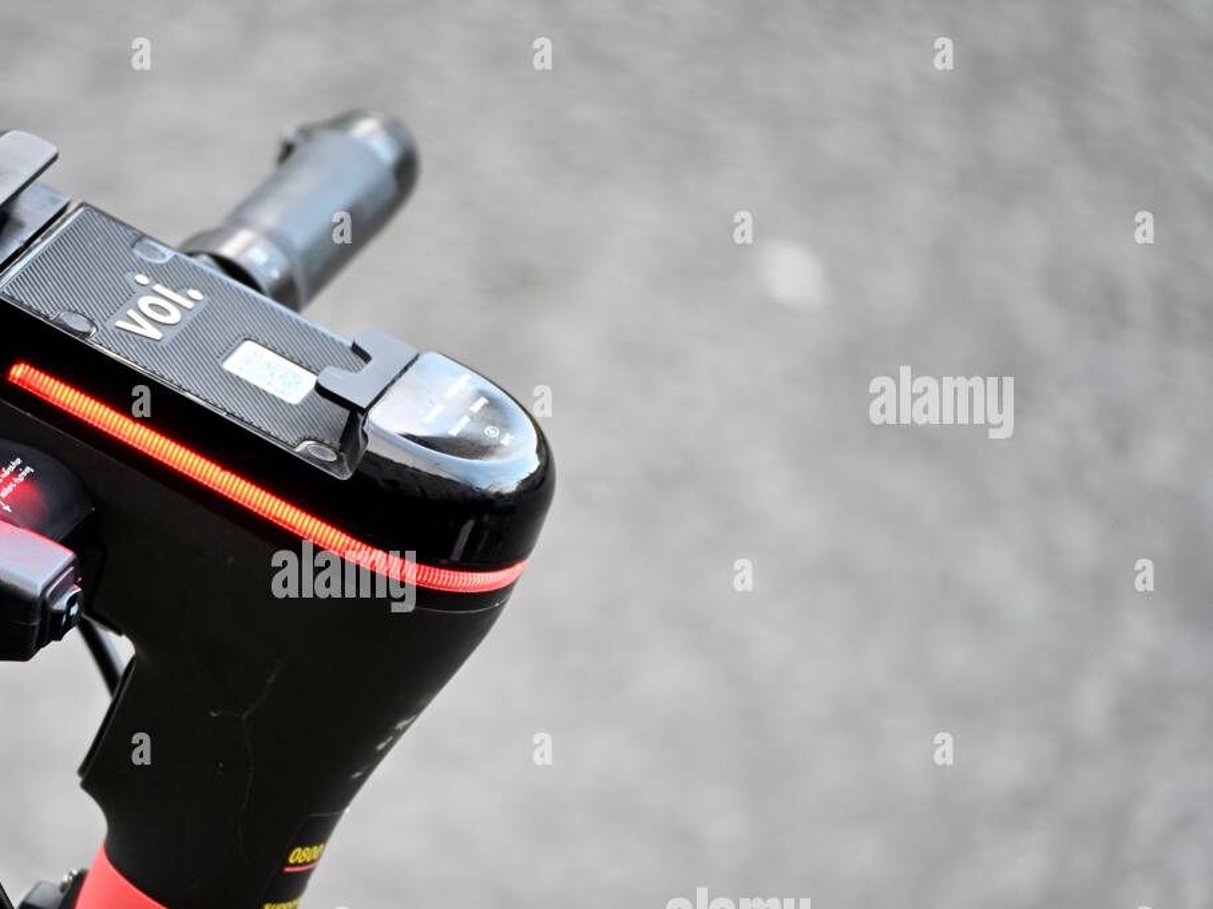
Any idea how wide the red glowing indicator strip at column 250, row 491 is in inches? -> About 0.3 inches
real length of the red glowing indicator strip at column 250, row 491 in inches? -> About 6.2 inches
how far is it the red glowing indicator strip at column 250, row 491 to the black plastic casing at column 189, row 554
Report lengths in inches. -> About 1.2 inches
